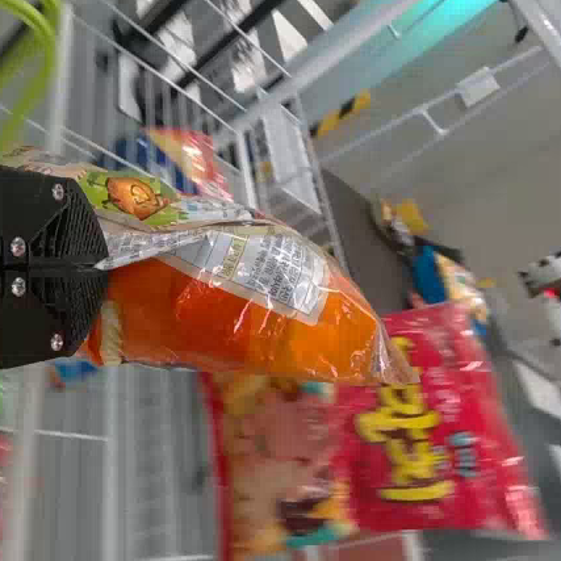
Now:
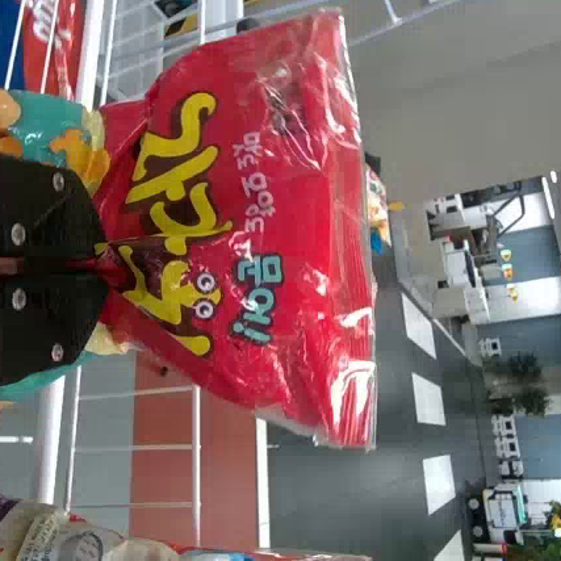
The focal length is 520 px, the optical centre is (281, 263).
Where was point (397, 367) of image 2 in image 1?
[531, 441]
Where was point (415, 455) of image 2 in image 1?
out of view
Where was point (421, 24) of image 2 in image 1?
[465, 128]
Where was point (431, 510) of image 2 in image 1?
out of view
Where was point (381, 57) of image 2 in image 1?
[437, 163]
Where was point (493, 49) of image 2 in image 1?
[537, 133]
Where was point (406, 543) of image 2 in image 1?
out of view
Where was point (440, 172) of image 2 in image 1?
[515, 245]
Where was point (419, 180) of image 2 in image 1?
[503, 257]
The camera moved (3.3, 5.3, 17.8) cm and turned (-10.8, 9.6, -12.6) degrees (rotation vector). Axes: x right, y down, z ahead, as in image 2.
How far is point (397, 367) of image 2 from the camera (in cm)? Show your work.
Same point in image 1: (531, 441)
Lens distortion: small
Corrected for the turn = (531, 441) rotated by (10.8, -9.6, 12.6) degrees = (393, 366)
Parallax in x = 393 − 397 = -4 px, too small to triangulate
Depth by eye ≈ 535.3 cm
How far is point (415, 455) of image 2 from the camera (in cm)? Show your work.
Same point in image 1: out of view, so can't triangulate
Depth by eye ≈ 525.2 cm
